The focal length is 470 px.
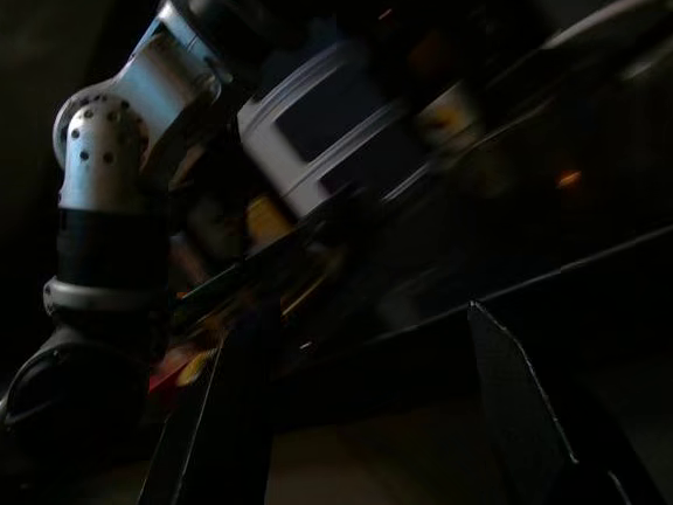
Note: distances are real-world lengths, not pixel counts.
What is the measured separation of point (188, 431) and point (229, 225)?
88.7 cm

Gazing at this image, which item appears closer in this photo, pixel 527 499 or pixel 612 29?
pixel 527 499

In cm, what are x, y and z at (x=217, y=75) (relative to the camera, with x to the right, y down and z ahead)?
(-6.6, -9.8, 25.9)

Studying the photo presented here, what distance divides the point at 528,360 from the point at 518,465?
0.057 ft

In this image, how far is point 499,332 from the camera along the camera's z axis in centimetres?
9.5

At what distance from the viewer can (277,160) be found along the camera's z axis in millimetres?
739

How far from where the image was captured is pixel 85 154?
0.256m

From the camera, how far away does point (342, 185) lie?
28.74 inches

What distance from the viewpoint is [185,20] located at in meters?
0.249

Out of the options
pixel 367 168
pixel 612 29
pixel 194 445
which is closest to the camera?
pixel 194 445

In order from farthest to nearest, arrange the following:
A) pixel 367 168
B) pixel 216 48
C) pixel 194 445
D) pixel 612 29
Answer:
pixel 367 168, pixel 612 29, pixel 216 48, pixel 194 445

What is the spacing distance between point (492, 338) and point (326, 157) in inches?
25.58

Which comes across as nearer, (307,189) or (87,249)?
(87,249)

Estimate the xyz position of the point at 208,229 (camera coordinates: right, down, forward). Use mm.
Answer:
(-246, -46, 905)

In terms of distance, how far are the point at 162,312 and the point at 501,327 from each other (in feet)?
0.768

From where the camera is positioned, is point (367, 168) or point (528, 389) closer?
point (528, 389)

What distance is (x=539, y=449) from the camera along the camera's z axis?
0.075 meters

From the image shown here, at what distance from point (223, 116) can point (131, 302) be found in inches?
4.75

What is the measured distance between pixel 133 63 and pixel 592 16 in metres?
0.497

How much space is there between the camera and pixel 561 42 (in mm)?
568

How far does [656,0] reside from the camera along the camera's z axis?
1.653 ft

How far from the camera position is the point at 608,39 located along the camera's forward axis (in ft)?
1.772

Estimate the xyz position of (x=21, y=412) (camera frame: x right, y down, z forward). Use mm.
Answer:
(-161, 82, 243)
